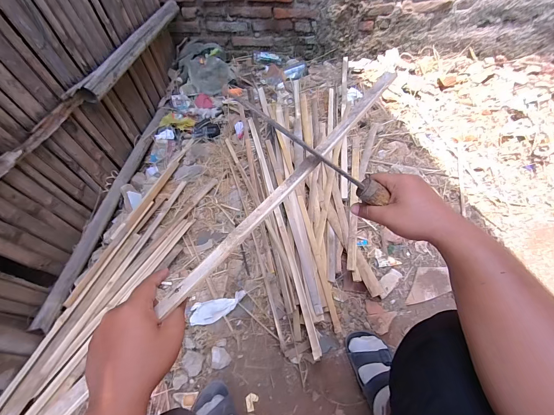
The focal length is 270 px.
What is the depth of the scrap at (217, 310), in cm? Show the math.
Edges: (190, 309), (246, 293)
Physical size ≈ 16.4 cm
Apparent size = √((246 - 190)² + (309 - 293)²) = 58 px
Distance from the camera = focal length · physical size / apparent size = 270 · 16.4 / 58 = 76.3 cm
